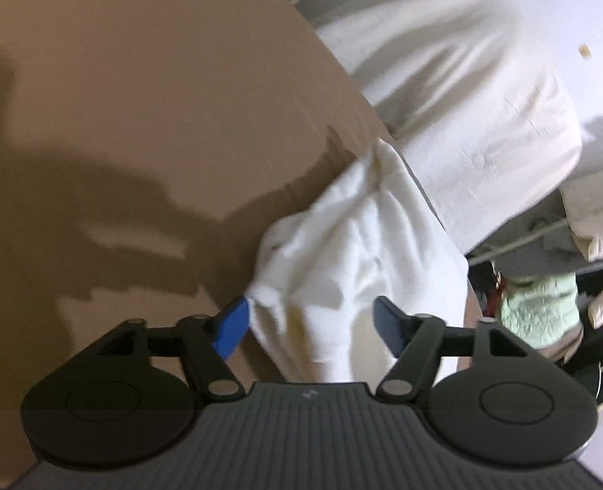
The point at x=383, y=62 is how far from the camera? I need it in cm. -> It's roughly 71.9 centimetres from the lens.
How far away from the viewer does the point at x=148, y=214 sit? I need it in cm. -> Approximately 17.4 centimetres.
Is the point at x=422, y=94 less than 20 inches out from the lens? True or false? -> False
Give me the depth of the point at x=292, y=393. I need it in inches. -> That's 2.4 inches.
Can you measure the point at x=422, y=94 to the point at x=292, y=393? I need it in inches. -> 33.0 inches or so.
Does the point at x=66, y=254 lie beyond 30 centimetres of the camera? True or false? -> False
